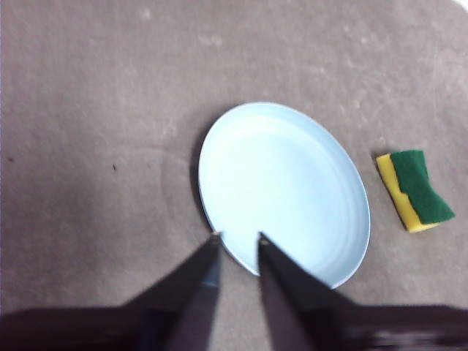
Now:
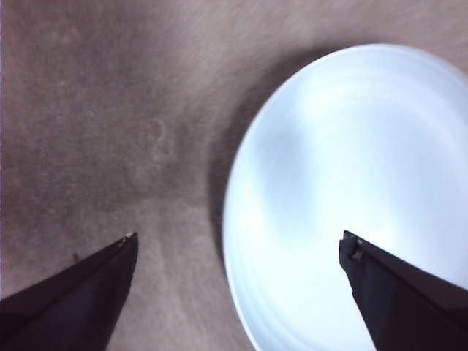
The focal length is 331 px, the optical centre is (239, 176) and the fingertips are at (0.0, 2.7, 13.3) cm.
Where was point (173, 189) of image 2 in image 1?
[172, 148]
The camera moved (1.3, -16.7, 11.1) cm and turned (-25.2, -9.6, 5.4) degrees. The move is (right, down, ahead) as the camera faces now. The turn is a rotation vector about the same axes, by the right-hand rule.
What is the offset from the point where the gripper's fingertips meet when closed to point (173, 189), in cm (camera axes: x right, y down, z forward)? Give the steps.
Same point in image 1: (172, 148)
Lens distortion: small
Without the rotation = (172, 148) rotated by (25.2, 9.6, -5.4) degrees = (214, -8)
Parallax in y = -8 - 189 = -197 px
Pixels from centre = -8 - 176 = -184 px
Depth = (focal length * move down - pixels from centre * move ahead) / parallax = (331 * (-16.7) - (-184) * 11.1) / (-197) = (-5527.7 - (-2042.4)) / (-197) = -3485.3 / (-197) = 17.7 cm
Right of the camera = (x - centre x) * depth / focal length = (173 - 239) * 17.7 / 331 = -3.5 cm
Down from the camera = (y - centre y) * depth / focal length = (189 - 176) * 17.7 / 331 = 0.7 cm
Offset = (right, down, depth) - fingertips = (-3.5, 0.7, 17.7) - (0.0, 2.7, 13.3) = (-3.5, -2.0, 4.4) cm
Between the fingers? no
